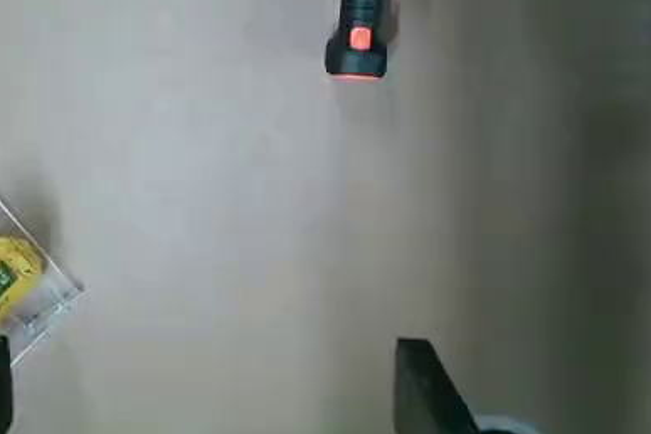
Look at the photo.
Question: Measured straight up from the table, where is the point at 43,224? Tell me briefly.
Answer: Its height is 0.0 inches.

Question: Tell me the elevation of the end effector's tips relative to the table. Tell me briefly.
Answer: The drop is 17.4 inches.

